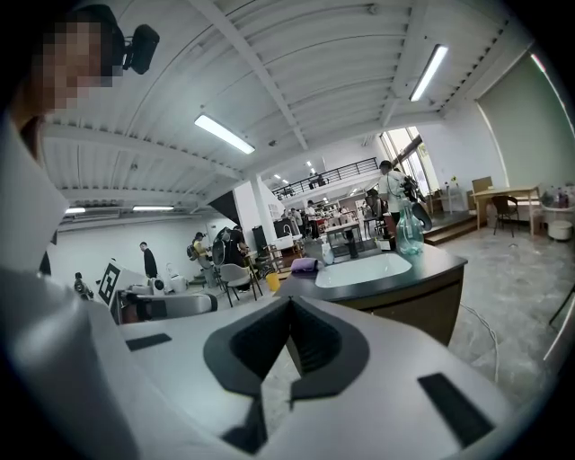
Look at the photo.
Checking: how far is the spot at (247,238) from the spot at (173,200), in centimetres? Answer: 251.8 centimetres
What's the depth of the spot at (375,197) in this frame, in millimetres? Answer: 3064 millimetres
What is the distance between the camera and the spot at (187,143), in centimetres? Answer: 172.0 centimetres
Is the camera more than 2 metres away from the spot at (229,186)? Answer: yes
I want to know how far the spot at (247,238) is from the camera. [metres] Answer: 3.878 metres
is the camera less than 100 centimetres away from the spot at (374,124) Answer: no
